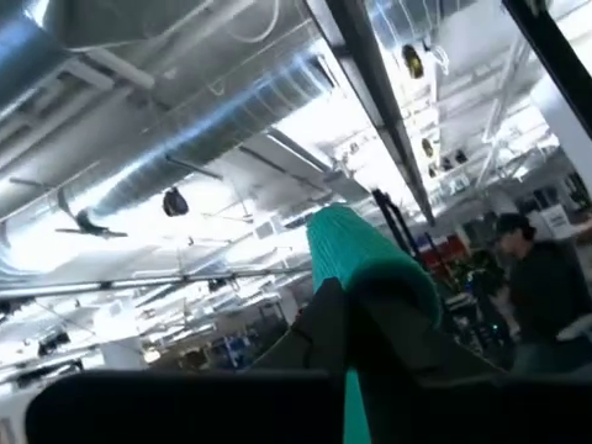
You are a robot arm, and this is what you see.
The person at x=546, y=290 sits 2.09 m from the camera.
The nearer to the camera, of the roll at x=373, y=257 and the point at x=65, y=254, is the roll at x=373, y=257.
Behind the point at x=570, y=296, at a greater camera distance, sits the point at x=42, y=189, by 1.23 m.
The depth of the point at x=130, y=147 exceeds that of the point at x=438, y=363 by 2.99 m.
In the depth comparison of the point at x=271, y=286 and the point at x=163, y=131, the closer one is the point at x=163, y=131.
